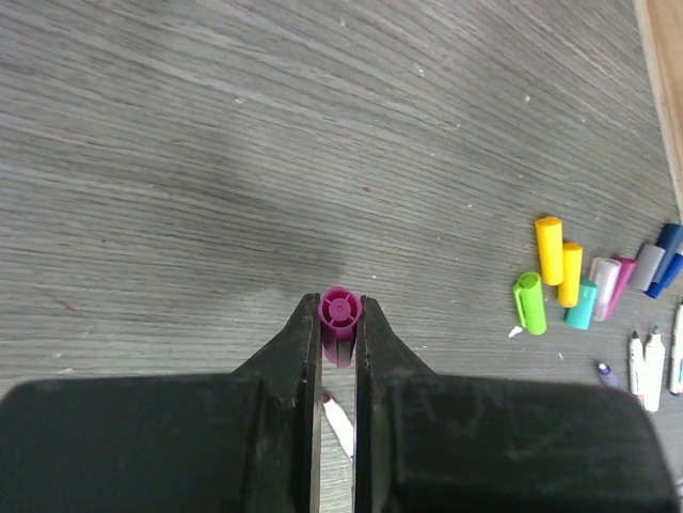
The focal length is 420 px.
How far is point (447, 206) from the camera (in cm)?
18.5
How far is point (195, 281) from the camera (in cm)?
14.2
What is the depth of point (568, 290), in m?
0.239
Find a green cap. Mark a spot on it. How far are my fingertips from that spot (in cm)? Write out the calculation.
Where the fingertips would meet: pixel (335, 306), depth ≈ 14.9 cm
Green cap: pixel (527, 291), depth ≈ 22.1 cm
Ahead = object depth - fingertip depth = 22.1 - 14.9 = 7.2 cm
Right of the fingertips ≈ 10.1 cm
Down from the fingertips ≈ 0.0 cm
Distance = √(ahead² + right² + down²) = √(7.2² + 10.1² + 0.0²) = 12.4 cm
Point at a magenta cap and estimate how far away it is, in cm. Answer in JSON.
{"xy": [339, 309], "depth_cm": 11.7}
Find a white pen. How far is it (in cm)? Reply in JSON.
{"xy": [655, 352], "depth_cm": 34.0}
